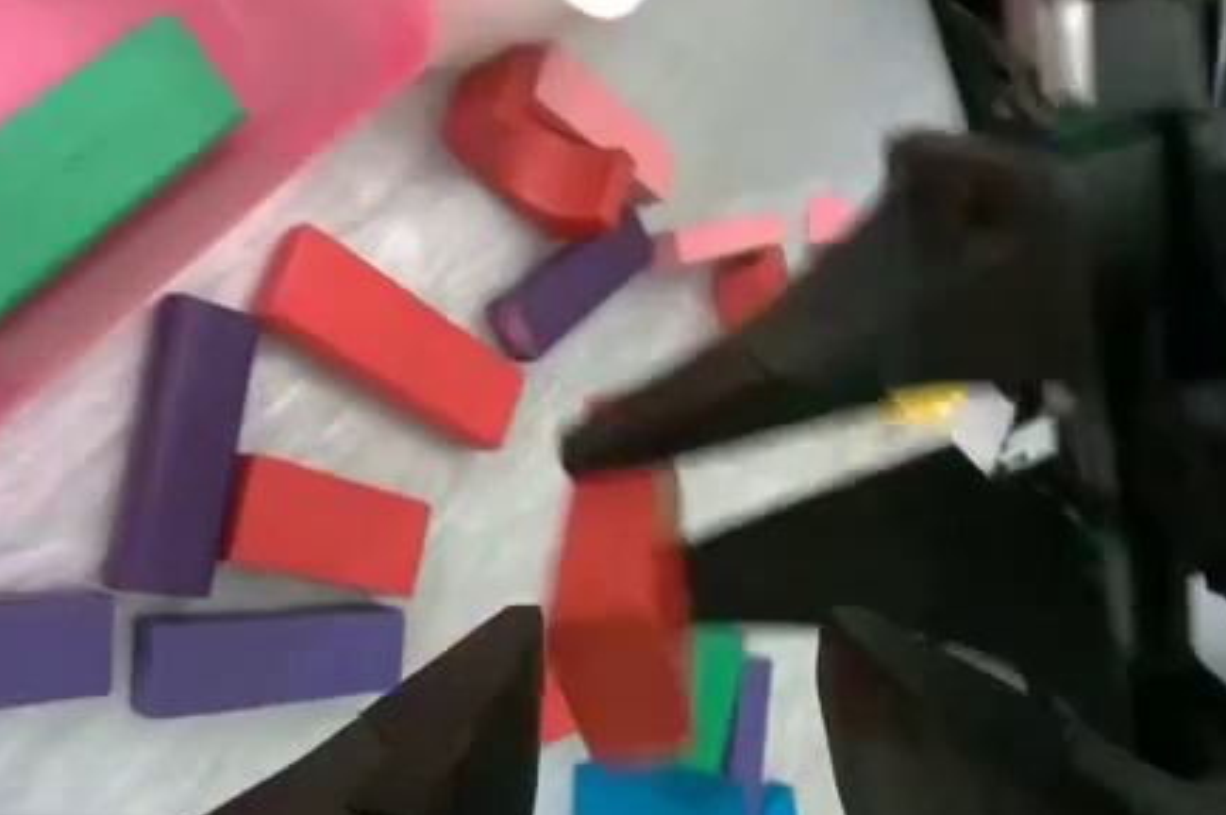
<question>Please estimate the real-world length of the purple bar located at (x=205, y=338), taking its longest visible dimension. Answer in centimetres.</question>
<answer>About 7.5 cm, I think.</answer>
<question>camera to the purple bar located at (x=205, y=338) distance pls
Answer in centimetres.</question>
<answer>I'd estimate 23.4 cm.</answer>
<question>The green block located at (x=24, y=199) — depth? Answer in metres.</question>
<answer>Its depth is about 0.201 m.</answer>
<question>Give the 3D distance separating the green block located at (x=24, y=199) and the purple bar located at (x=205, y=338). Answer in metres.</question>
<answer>It comes to 0.050 m.</answer>
